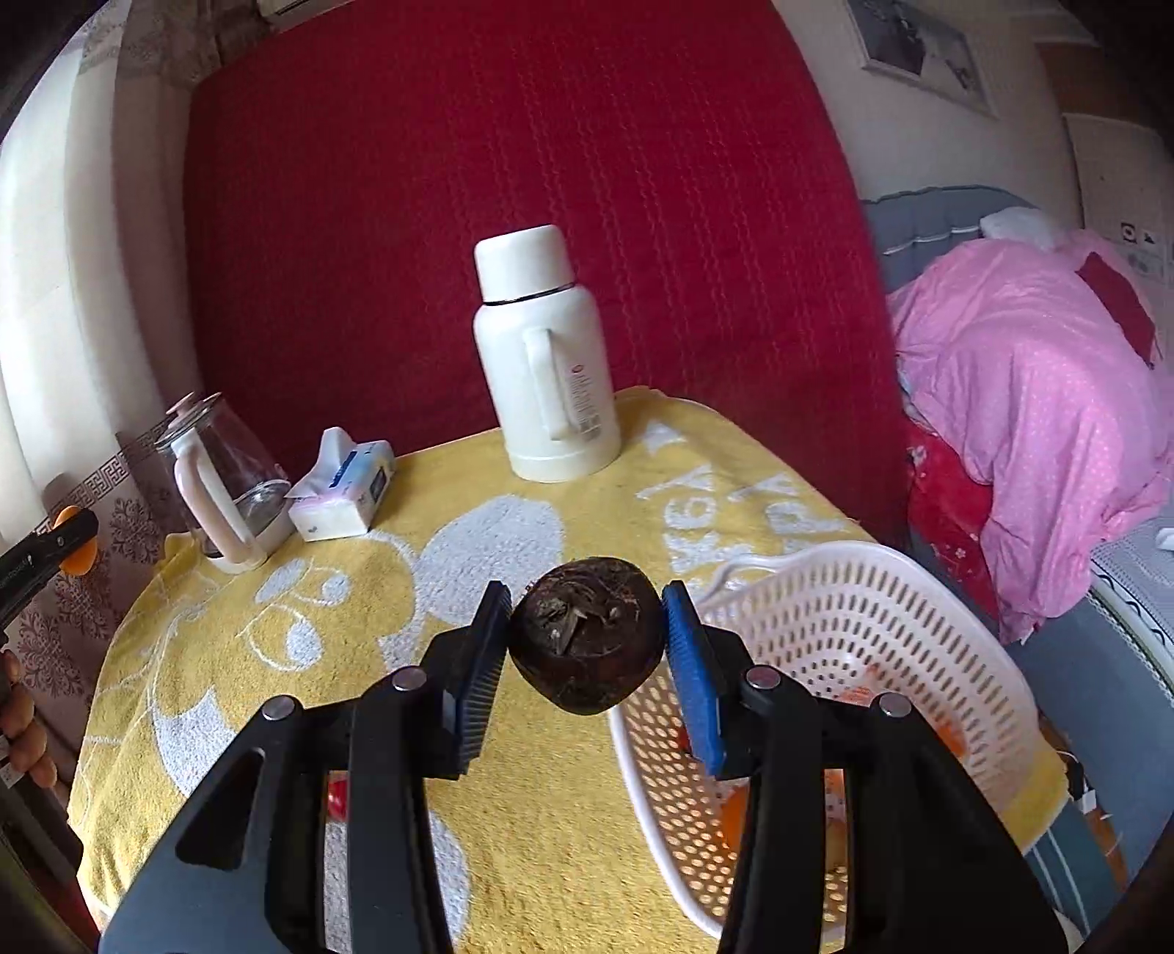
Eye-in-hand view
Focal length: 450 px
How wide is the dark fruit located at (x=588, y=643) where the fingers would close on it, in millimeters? 41 mm.
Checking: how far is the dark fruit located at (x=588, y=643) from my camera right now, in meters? 0.104 m.
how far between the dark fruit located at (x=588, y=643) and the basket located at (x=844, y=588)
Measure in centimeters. 17.5 cm.
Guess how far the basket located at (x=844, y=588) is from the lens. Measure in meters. 0.207 m.
